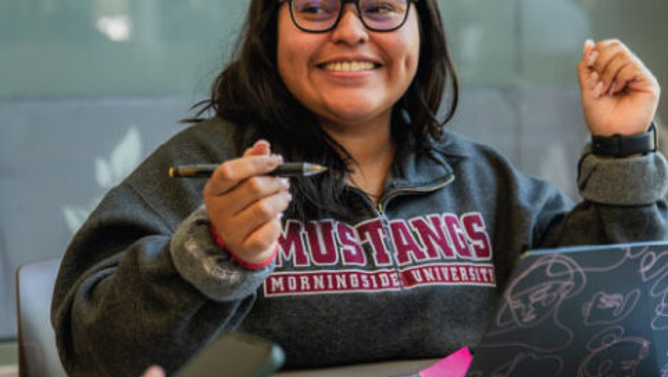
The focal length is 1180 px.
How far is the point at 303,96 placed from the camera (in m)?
1.69

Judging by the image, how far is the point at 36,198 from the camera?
341 centimetres

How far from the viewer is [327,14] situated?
167cm

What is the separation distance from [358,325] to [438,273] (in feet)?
0.48

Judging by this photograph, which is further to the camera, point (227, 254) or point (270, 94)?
point (270, 94)

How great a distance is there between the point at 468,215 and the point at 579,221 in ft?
0.53

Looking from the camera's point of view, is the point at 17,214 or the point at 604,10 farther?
the point at 604,10

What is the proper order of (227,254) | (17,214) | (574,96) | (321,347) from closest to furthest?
(227,254) < (321,347) < (17,214) < (574,96)

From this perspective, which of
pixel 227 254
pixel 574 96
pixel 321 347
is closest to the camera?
pixel 227 254

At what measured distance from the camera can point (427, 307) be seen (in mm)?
1572

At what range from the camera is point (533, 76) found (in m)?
3.98

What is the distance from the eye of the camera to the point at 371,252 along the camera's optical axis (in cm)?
159

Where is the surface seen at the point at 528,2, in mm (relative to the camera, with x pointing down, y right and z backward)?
(-631, 657, -3954)

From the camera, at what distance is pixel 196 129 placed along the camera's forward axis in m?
1.66

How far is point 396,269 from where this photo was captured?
1595mm

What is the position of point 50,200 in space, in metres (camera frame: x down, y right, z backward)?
(0.03, -0.82, -3.43)

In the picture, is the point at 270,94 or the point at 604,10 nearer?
the point at 270,94

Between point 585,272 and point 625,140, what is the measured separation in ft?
2.21

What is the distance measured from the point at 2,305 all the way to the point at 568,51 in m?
2.04

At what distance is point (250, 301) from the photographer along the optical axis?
1.40m

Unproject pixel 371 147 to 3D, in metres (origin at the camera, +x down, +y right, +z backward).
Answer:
(-0.06, 0.06, -1.74)

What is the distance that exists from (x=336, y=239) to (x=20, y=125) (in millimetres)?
1995

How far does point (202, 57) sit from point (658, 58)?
1.67 metres
